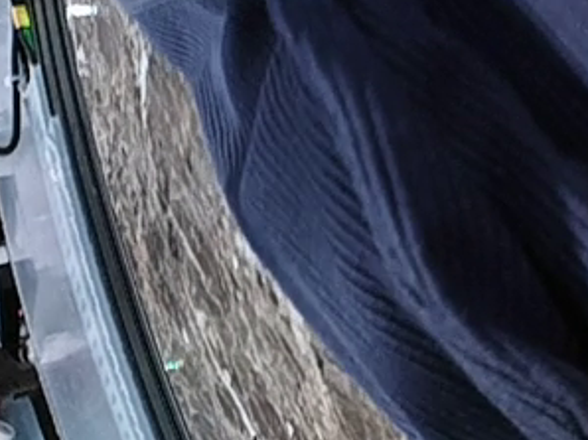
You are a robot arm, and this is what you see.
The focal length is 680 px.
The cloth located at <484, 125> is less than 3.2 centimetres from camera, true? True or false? false
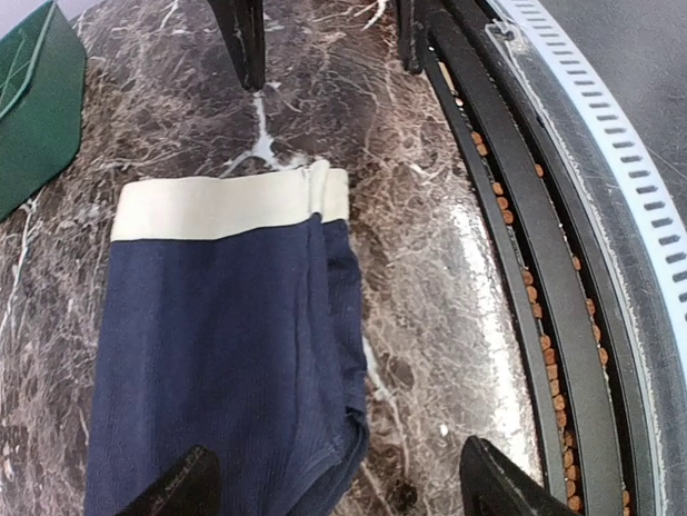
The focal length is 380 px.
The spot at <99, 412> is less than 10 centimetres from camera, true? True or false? false
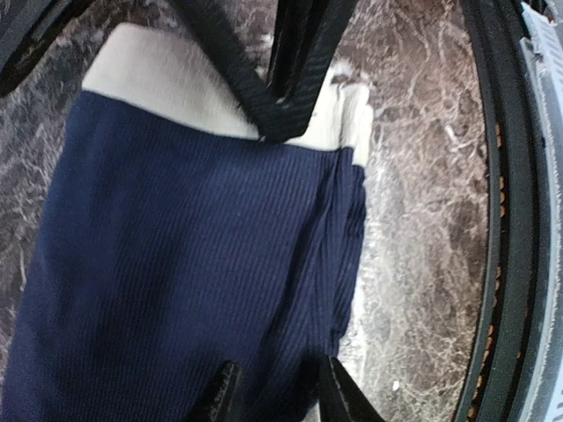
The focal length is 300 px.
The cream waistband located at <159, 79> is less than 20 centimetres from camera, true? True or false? true
